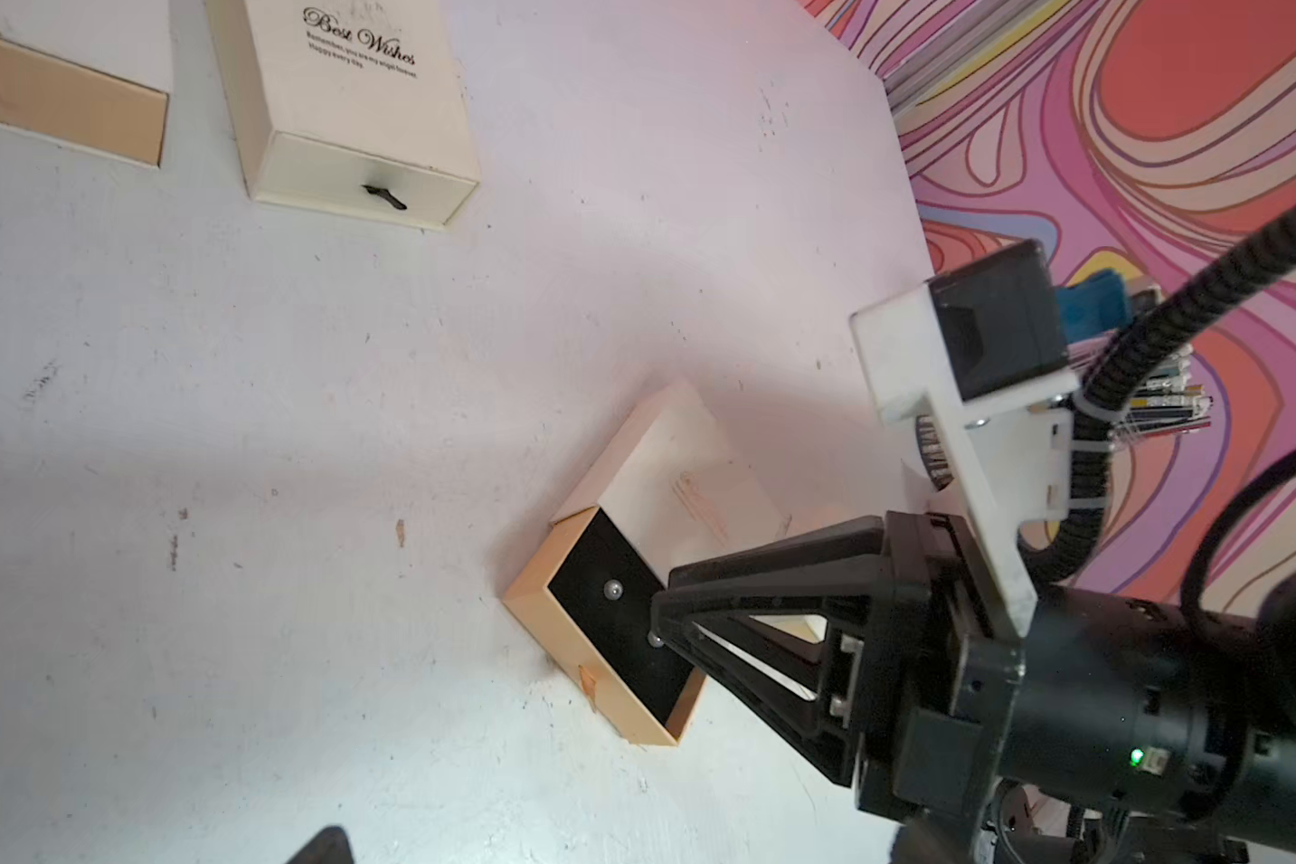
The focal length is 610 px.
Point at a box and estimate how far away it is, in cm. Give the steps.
Pixel: (336, 62)
Edge pixels: (229, 106), (465, 106)
Size in pixels = 465 - 229 = 236 px
Real size ≈ 8.2 cm
Depth = focal length · real size / size in pixels = 610 · 8.2 / 236 = 21.2 cm
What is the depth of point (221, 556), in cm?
18.8
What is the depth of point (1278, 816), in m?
0.16
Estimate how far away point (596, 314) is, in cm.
31.9
